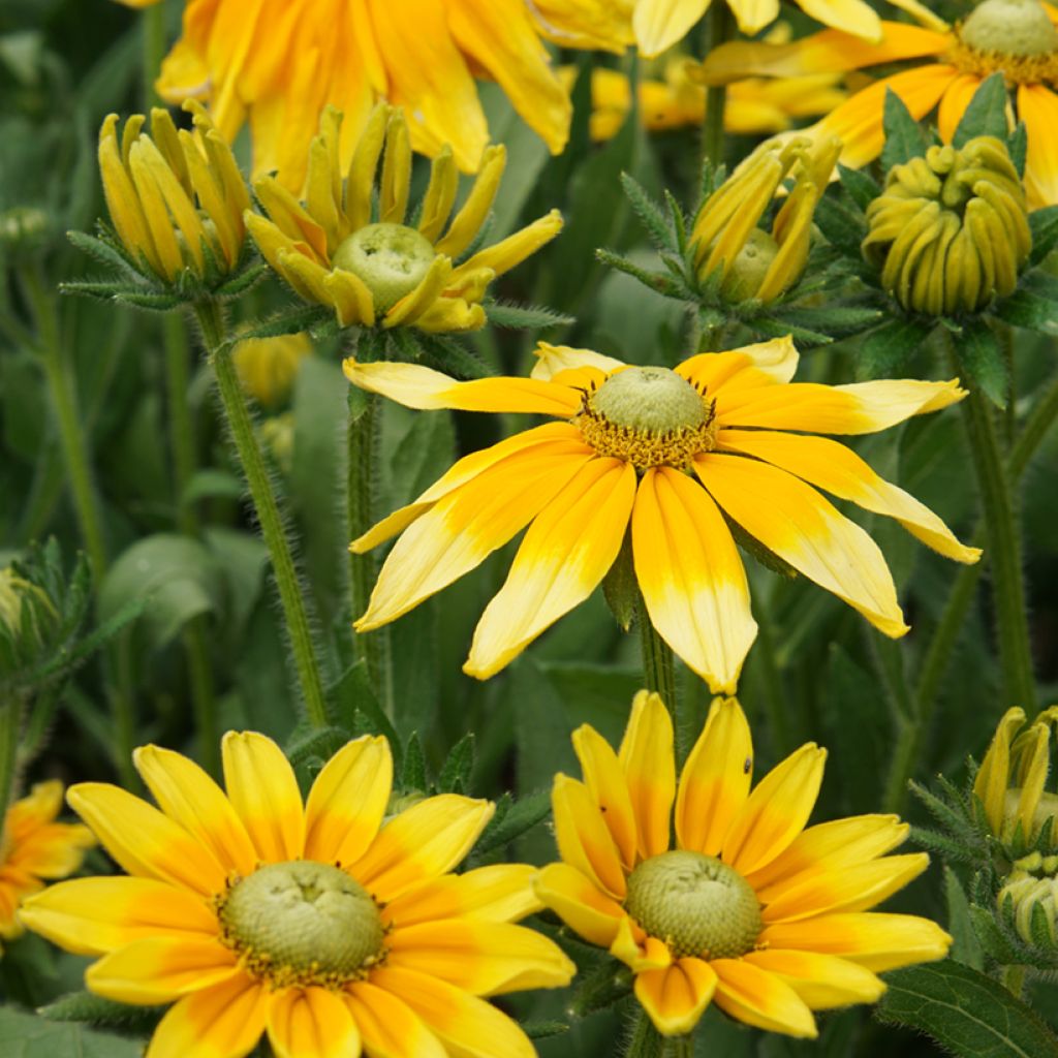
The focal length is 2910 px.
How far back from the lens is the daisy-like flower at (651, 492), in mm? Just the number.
404
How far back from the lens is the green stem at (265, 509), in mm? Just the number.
437
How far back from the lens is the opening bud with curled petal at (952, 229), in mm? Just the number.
443
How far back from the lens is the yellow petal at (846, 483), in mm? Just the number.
410
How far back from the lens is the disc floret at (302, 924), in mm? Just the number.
367
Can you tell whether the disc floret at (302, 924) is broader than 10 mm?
yes
